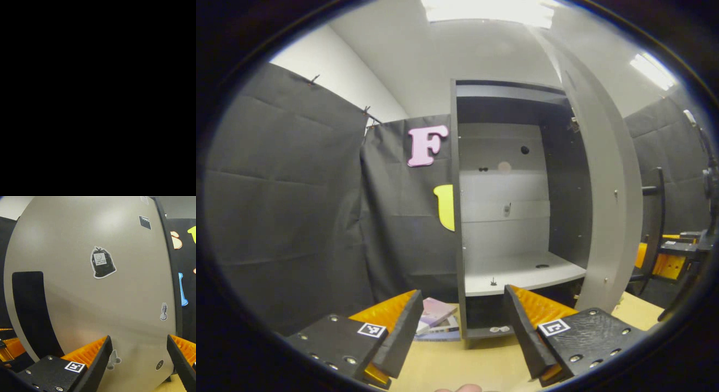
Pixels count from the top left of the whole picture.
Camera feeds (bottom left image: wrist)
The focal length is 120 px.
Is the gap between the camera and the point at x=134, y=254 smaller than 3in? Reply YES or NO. NO
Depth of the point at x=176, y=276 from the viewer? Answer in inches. 10.1in
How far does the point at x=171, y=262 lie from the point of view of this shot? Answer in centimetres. 25.7cm
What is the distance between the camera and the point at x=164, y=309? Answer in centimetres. 24.6cm
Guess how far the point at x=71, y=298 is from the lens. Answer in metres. 0.154m
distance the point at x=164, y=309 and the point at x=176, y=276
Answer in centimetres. 11.3cm
